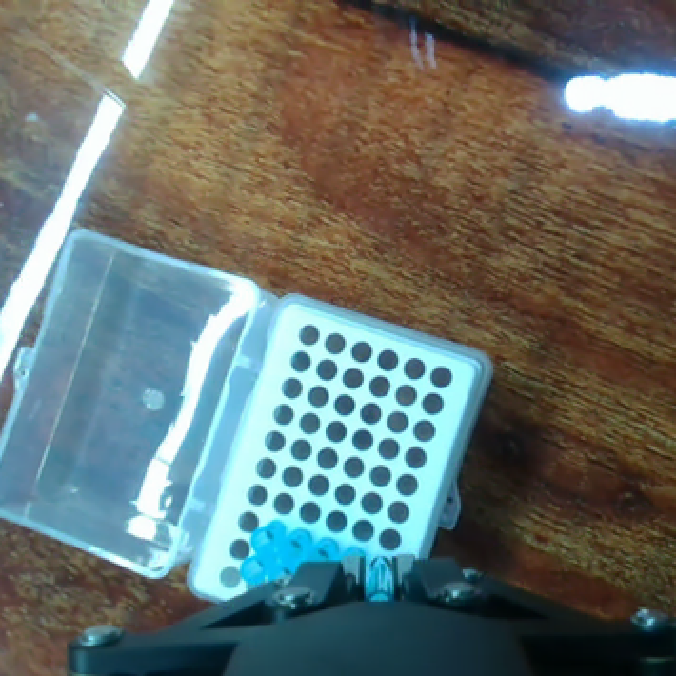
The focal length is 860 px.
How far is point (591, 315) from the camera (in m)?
0.373
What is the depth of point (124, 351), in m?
0.384
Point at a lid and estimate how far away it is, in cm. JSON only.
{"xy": [109, 448], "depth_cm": 38.2}
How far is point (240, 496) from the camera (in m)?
0.321
